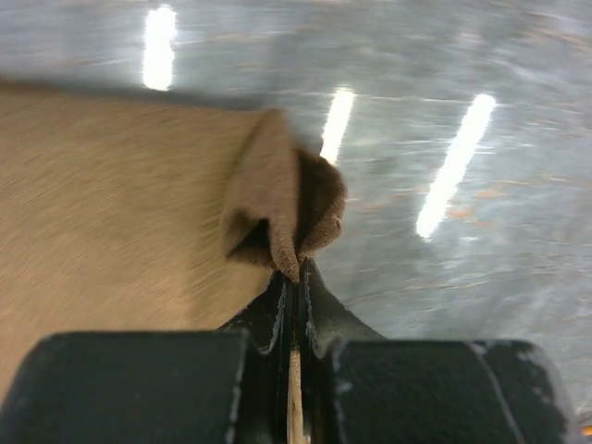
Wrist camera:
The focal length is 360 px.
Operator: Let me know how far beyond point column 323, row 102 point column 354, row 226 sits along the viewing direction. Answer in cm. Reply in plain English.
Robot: Looks like 3.4 centimetres.
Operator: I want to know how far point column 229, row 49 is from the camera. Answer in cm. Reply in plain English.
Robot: 13.3 centimetres.
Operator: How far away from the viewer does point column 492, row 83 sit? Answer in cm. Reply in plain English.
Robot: The depth is 15.2 centimetres.
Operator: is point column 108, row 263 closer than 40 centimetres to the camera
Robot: yes
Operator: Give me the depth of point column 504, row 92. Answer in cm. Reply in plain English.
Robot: 15.4 centimetres, roughly.
